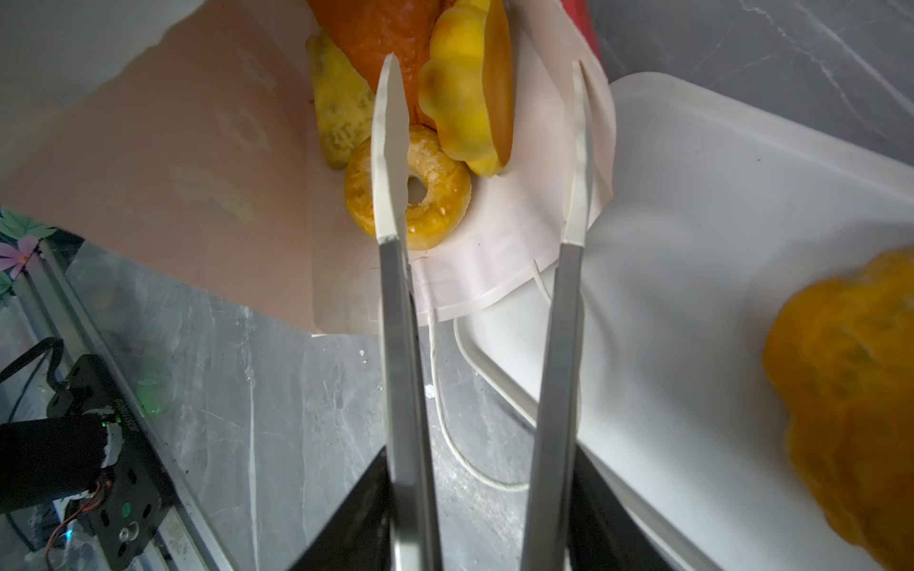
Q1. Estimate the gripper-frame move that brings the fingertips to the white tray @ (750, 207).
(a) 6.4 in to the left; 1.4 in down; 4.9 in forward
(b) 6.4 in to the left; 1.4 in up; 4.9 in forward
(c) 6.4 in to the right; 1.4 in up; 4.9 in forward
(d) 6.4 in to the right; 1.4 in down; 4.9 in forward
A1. c

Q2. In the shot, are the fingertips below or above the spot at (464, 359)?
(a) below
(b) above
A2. a

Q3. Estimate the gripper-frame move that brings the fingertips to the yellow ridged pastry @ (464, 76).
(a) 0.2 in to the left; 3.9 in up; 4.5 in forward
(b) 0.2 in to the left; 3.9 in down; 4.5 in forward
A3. a

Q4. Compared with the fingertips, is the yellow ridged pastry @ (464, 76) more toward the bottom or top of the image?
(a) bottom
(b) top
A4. b

